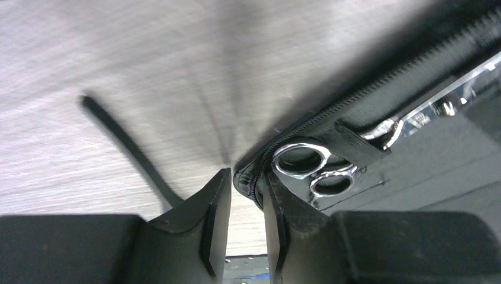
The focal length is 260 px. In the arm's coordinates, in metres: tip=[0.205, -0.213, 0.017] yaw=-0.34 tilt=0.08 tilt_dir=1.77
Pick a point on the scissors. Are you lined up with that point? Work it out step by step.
Scissors: at (456, 97)
Where the gripper would land: (245, 174)
Offset right in the picture ~ 0.084 m
Offset up in the picture ~ 0.062 m
Picture right, in the arm's axes = (cos(yaw), sin(yaw)) = (cos(-0.34), sin(-0.34)) = (0.943, -0.333)
Picture up, in the arm's axes = (-sin(yaw), cos(yaw)) = (0.333, 0.943)
Move = offset right * picture right + offset up * picture up = 0.084 * (0.943, -0.333) + 0.062 * (0.333, 0.943) = (0.100, 0.030) m
Goal = tip + move = (0.205, -0.213) + (0.100, 0.030) = (0.305, -0.183) m
Distance to move = sqrt(0.100**2 + 0.030**2) = 0.104 m
Lined up (within 0.02 m)? 0.104 >= 0.02, so no
